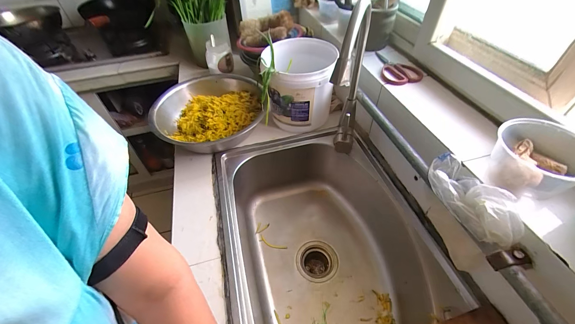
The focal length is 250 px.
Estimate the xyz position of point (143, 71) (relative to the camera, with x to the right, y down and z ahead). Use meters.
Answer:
(-0.626, -0.395, 1.099)

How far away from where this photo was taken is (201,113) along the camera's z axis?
0.676m

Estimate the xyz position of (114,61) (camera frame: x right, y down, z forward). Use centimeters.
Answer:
(-76.9, -44.7, 112.1)

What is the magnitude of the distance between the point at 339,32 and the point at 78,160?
0.772 metres

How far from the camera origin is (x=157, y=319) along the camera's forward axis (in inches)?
10.70

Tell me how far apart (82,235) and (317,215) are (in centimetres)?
63.0

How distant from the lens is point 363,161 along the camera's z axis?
66.8cm

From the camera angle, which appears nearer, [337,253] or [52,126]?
[52,126]

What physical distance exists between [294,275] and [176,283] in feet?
1.410

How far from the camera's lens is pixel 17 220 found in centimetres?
15.0

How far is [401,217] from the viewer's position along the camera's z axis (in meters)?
0.566

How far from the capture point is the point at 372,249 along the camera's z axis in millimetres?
686

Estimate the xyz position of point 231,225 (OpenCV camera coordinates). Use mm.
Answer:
(-118, 134, 539)

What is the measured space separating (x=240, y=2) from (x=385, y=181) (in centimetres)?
80.1

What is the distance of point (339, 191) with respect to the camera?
0.789 metres

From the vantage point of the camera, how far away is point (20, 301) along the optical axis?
149mm

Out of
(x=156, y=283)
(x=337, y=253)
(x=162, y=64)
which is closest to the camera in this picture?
(x=156, y=283)

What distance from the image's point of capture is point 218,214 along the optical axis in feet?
1.840

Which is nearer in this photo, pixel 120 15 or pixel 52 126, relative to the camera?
pixel 52 126

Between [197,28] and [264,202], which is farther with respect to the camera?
[197,28]

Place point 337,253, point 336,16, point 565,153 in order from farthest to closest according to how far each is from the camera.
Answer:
point 336,16, point 337,253, point 565,153

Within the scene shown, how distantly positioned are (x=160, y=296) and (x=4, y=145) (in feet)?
0.645
